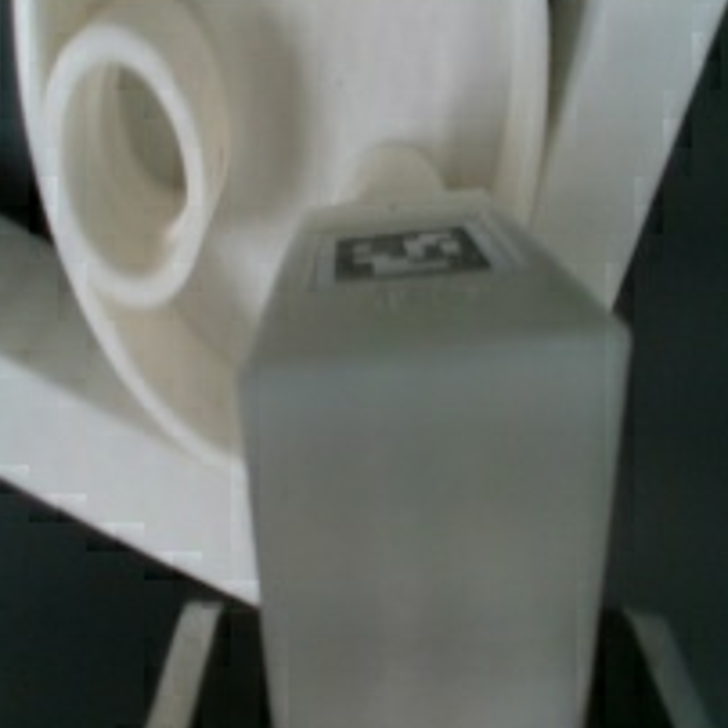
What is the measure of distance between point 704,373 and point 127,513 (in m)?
0.152

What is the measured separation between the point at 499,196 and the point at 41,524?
0.154 m

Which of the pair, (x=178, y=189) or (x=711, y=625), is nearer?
(x=178, y=189)

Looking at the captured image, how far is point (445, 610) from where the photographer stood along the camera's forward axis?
0.065 m

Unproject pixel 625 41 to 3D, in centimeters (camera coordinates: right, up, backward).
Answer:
(4.7, 3.3, -10.1)

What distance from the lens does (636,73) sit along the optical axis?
10.3 cm

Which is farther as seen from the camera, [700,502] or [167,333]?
[700,502]

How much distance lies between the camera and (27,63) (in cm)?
11.2

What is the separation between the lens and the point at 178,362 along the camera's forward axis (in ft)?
0.460

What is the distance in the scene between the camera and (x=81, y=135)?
119mm

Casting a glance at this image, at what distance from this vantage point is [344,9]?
0.411 feet

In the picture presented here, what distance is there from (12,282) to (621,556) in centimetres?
17.4

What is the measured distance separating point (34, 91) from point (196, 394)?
1.95 inches

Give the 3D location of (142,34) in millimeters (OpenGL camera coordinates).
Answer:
(-44, 37, -114)

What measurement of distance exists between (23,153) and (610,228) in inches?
5.57

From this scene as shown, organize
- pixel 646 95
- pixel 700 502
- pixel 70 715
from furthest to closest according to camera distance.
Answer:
pixel 70 715 > pixel 700 502 > pixel 646 95

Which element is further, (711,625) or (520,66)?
(711,625)

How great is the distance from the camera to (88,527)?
0.185 meters

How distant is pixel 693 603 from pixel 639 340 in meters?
0.060

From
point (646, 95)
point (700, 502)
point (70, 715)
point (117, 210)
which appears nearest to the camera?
point (646, 95)

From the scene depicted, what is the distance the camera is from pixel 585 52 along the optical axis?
0.340ft

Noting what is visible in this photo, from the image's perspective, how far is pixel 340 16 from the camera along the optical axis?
0.126 m

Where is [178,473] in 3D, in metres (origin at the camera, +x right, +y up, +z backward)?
(-0.044, -0.015, -0.138)
